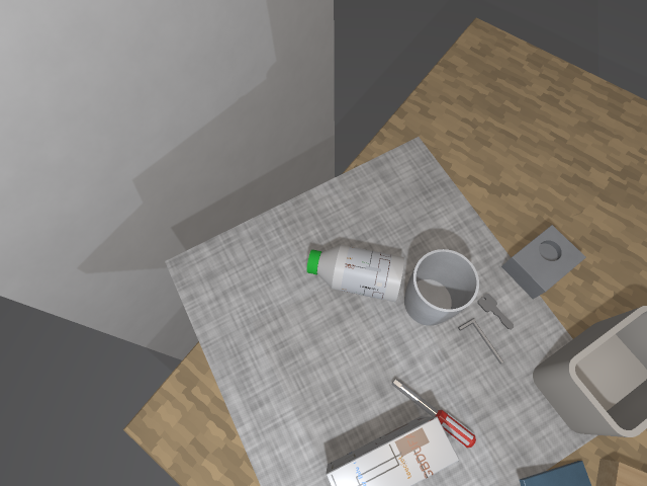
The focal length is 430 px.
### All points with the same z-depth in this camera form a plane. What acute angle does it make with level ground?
Roughly 22 deg

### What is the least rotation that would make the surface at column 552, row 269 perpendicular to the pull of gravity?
Roughly 0 deg

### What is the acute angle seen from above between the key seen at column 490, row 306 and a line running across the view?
Roughly 52 deg

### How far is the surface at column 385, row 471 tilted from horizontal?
Roughly 0 deg

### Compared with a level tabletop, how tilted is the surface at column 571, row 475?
Roughly 21 deg

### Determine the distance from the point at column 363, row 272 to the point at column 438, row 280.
Roughly 0.11 meters

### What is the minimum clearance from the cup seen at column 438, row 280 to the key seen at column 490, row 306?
Roughly 0.03 meters

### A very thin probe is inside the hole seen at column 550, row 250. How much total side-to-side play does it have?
Roughly 0.03 meters

